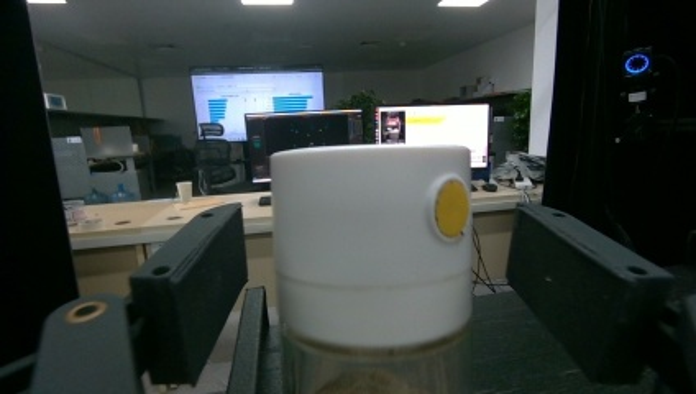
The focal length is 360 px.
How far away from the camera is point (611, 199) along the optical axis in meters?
1.027

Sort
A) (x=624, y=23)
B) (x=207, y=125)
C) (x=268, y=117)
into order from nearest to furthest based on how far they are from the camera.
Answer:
(x=624, y=23), (x=268, y=117), (x=207, y=125)

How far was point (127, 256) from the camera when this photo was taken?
1201 millimetres

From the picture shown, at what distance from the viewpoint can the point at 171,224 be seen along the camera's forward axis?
1235 mm

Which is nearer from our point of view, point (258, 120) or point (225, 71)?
point (258, 120)

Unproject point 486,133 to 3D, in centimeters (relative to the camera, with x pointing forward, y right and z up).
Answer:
(162.9, 63.6, 29.5)

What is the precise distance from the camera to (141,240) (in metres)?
1.183

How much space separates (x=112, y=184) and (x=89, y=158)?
13.34 inches

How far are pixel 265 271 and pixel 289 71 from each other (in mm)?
2623

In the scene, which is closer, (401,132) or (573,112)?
(573,112)

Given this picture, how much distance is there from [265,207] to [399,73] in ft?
14.944

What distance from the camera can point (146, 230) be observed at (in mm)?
1190

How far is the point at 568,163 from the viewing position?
41.63 inches

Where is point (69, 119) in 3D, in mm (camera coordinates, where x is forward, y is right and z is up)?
(3751, -2949, 840)

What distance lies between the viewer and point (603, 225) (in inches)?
40.65

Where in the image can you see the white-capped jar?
(373, 253)

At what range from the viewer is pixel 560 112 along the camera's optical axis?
1019 mm

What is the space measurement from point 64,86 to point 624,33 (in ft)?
17.564
